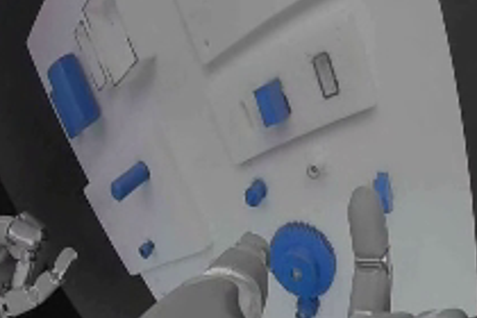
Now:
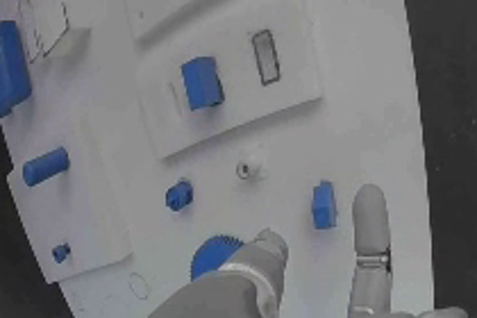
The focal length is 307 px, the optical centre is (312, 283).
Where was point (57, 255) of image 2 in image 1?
[143, 252]
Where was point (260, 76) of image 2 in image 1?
[321, 91]
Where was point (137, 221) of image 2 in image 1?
[217, 216]
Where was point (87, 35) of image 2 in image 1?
[153, 61]
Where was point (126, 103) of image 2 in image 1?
[199, 118]
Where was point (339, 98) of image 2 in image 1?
[390, 104]
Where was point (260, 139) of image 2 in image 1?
[324, 142]
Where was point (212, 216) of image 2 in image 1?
[285, 209]
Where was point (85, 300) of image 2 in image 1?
[167, 287]
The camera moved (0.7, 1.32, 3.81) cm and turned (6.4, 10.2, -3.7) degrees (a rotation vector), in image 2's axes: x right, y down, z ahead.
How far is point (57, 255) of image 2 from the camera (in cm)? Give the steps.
In image 1: (143, 252)
Lens distortion: too large to triangulate
Depth ≈ 22.7 cm
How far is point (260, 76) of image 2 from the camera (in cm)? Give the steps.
In image 1: (321, 91)
Lens distortion: too large to triangulate
Depth ≈ 15.3 cm
